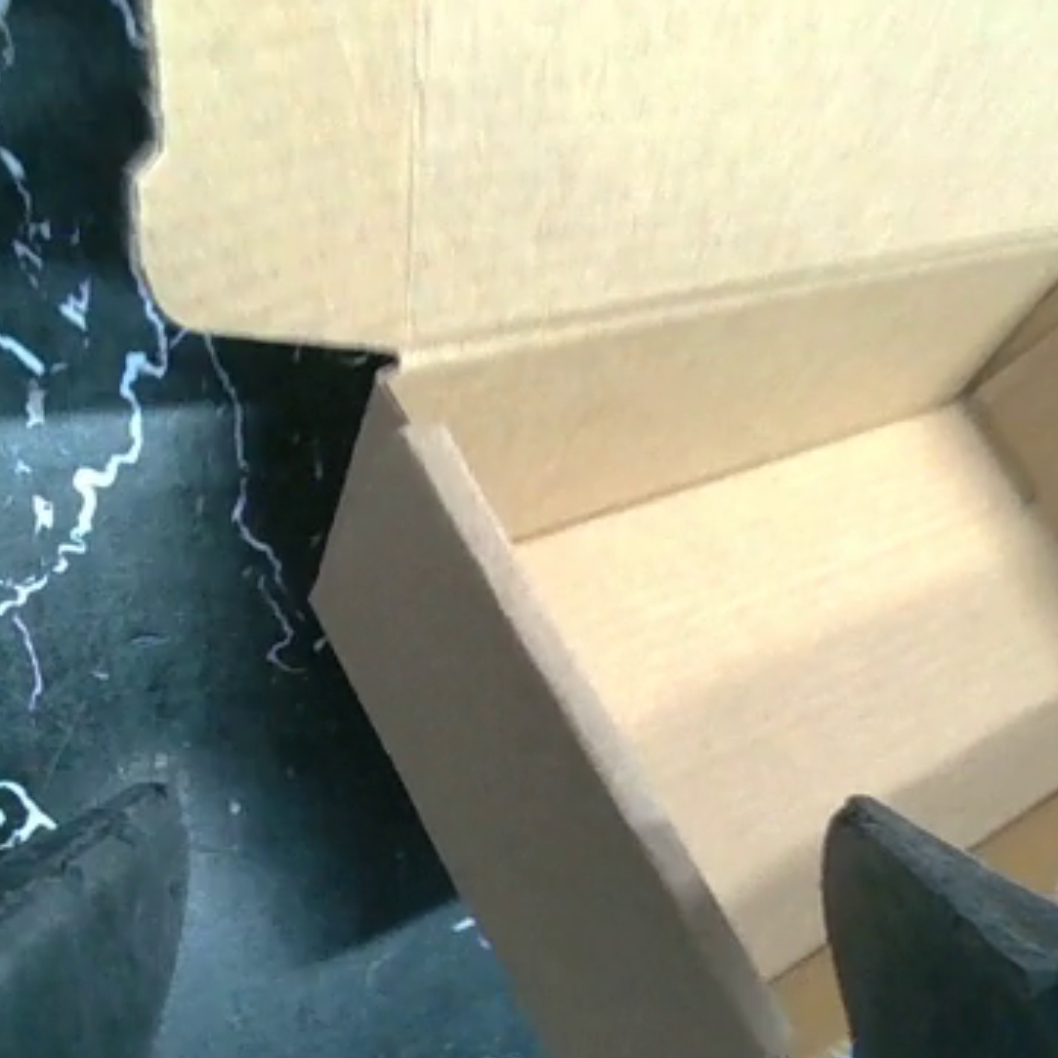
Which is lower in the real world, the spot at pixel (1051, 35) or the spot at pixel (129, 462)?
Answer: the spot at pixel (129, 462)
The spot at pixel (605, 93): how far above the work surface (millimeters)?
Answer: around 53 millimeters
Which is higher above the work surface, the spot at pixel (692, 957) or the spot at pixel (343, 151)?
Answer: the spot at pixel (692, 957)
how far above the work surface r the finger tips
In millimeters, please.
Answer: around 67 millimeters
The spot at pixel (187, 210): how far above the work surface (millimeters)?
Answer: around 52 millimeters
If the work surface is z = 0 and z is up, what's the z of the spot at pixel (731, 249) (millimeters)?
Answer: around 45 millimeters
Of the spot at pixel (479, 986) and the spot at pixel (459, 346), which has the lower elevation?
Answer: the spot at pixel (479, 986)
